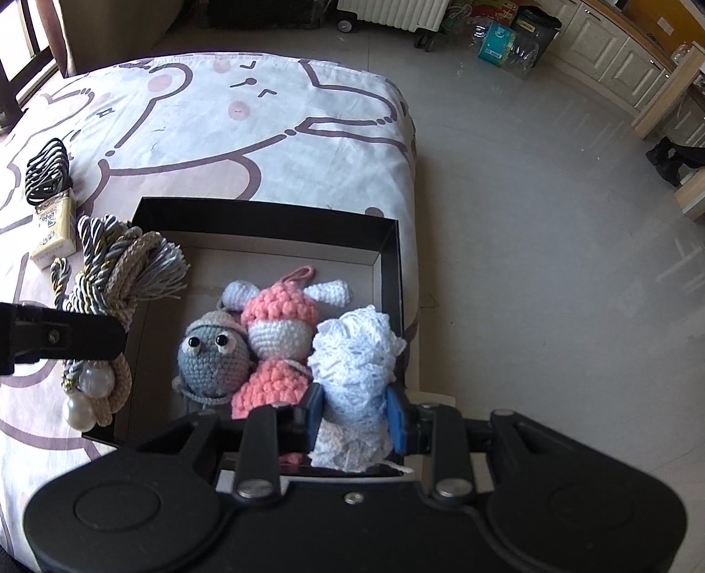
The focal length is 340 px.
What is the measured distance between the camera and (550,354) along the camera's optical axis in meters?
0.51

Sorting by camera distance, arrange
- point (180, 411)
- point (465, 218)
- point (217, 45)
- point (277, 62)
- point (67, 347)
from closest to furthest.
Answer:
point (67, 347)
point (180, 411)
point (277, 62)
point (465, 218)
point (217, 45)

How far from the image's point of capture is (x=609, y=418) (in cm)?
47.0

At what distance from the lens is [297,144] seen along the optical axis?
1.191 ft

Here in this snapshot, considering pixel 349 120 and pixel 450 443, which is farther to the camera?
pixel 349 120

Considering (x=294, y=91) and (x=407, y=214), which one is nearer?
(x=407, y=214)

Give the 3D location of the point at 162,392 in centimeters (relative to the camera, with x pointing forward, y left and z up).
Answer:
(22.2, 14.6, -7.9)

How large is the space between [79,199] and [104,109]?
196 mm

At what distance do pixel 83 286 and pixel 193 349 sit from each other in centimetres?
8.7

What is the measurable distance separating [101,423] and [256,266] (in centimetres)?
18.7

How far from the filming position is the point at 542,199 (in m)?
0.69

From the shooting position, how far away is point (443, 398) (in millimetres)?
295

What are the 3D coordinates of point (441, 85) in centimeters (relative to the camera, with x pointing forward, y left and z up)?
(84.0, -25.5, 58.9)

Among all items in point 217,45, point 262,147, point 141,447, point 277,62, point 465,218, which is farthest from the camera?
point 217,45

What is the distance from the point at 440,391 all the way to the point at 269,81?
20.02 inches

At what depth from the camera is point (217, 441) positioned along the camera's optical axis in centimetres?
7.7

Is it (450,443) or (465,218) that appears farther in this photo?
(465,218)

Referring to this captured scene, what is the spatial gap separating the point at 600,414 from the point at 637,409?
0.14m

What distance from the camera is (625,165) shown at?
951mm

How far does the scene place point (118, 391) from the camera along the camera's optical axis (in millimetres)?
131

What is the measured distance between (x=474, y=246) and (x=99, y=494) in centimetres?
60.6

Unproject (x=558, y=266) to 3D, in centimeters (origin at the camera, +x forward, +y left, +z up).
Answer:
(60.2, -42.0, 4.6)

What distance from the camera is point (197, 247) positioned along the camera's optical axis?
0.913 ft
